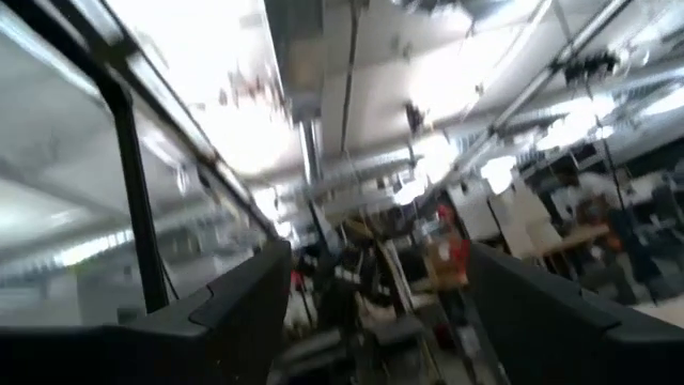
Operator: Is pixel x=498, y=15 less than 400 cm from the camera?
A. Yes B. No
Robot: A. Yes
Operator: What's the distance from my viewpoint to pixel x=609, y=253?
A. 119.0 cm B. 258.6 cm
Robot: B. 258.6 cm
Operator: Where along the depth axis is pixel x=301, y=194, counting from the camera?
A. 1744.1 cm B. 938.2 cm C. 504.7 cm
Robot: C. 504.7 cm
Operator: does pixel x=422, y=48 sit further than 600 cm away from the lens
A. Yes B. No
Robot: B. No
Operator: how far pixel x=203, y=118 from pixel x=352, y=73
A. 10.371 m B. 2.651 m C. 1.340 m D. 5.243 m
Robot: C. 1.340 m
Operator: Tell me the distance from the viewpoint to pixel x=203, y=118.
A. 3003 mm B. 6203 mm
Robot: A. 3003 mm
